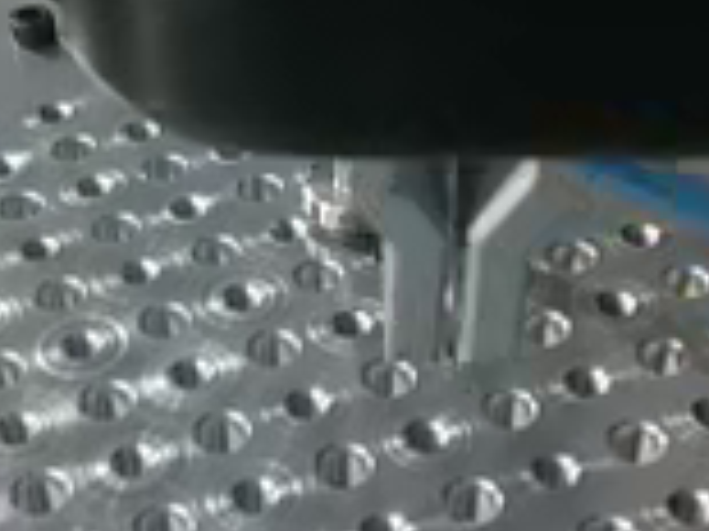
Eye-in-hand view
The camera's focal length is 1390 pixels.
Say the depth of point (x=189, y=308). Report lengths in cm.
23.6 centimeters
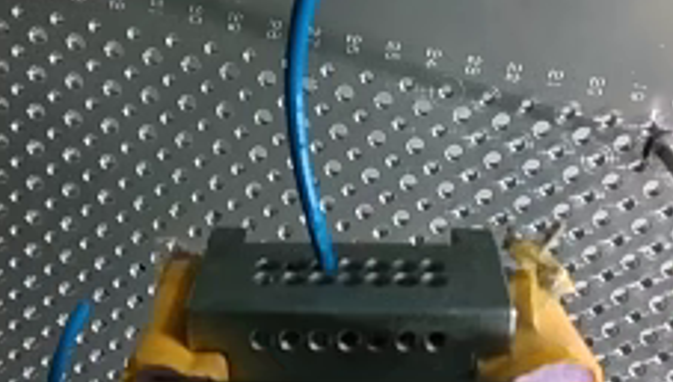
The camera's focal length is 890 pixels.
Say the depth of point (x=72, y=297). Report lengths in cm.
51.7 centimeters
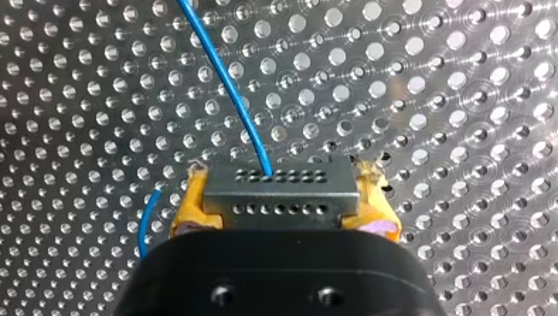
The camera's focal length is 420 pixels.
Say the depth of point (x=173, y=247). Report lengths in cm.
8.6 centimeters
